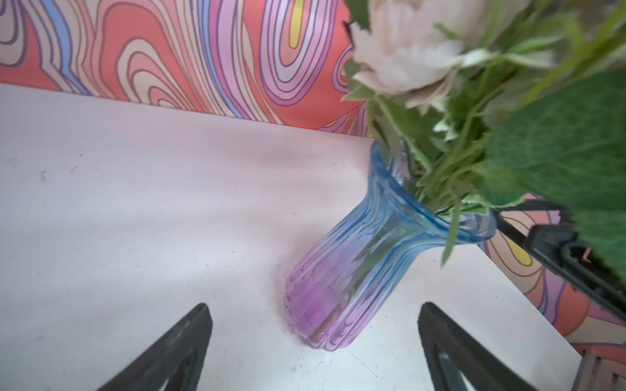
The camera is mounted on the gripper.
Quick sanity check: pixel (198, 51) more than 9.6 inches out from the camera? yes
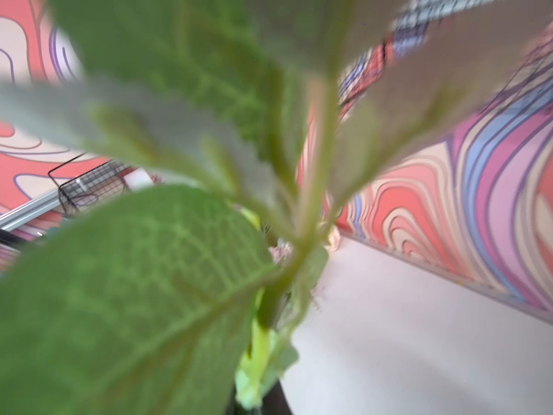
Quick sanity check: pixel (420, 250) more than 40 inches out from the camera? no
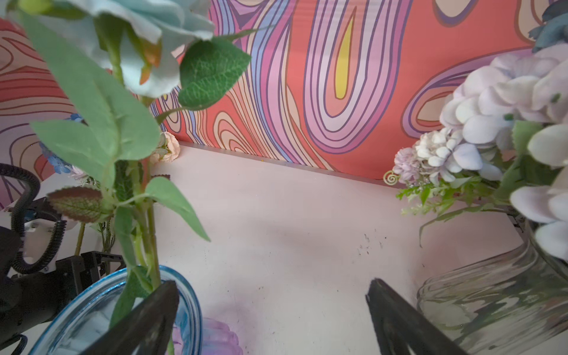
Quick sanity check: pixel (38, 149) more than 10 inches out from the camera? yes
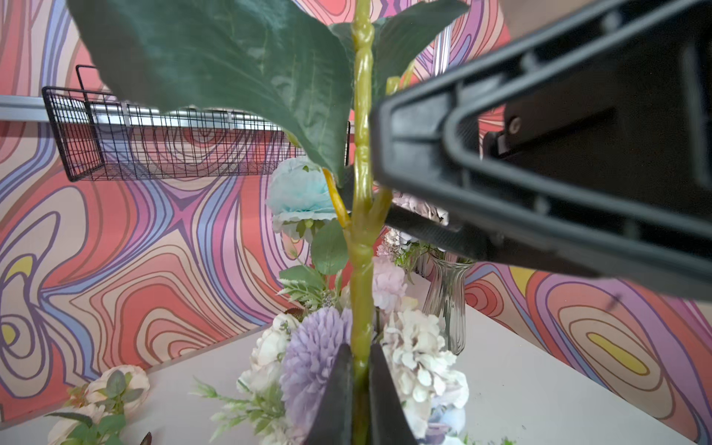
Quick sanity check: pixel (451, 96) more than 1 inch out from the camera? yes
